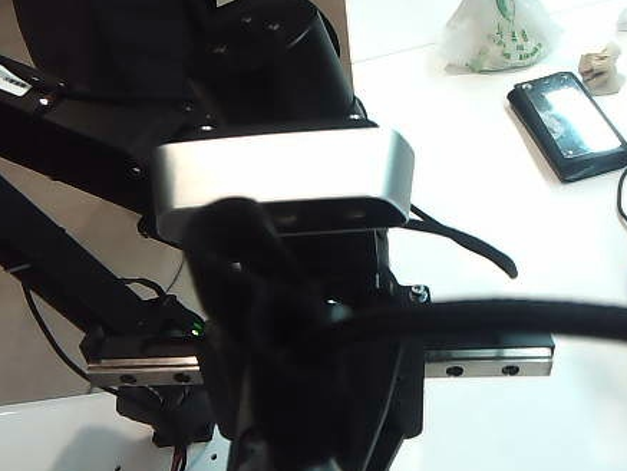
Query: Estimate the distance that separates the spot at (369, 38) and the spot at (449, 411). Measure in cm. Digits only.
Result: 67.3
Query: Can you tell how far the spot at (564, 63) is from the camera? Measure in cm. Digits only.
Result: 85.0
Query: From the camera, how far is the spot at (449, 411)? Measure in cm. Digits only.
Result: 56.0
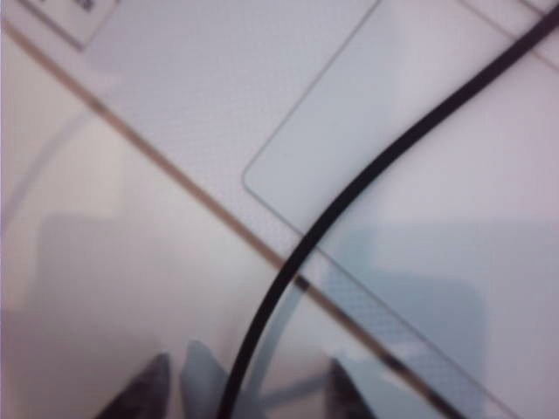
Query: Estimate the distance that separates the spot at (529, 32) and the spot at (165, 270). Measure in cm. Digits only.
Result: 10.6
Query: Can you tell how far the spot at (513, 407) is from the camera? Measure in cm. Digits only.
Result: 9.1
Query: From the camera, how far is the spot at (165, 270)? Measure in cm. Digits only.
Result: 10.9
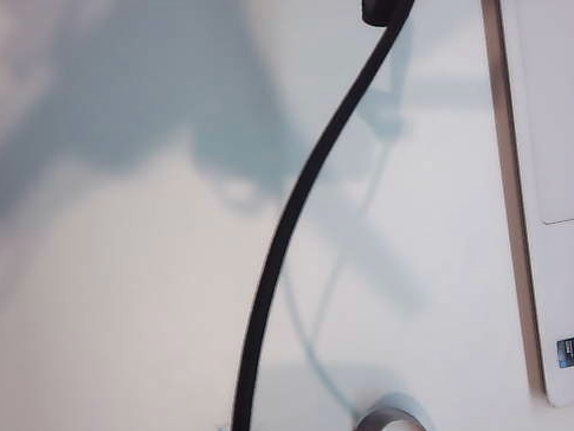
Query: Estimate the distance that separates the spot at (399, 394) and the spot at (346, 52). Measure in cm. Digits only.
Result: 16.6
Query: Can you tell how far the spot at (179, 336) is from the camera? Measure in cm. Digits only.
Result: 25.4
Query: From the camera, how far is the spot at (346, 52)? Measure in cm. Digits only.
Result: 24.7
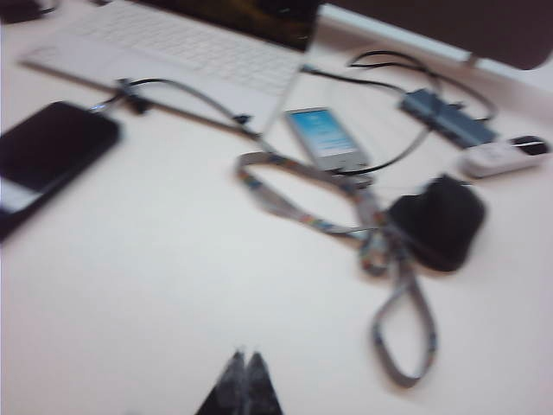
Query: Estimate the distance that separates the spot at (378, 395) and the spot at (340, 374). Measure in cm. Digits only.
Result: 2.7
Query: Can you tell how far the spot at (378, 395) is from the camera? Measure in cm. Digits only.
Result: 25.9
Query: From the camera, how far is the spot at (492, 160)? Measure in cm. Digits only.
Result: 43.9
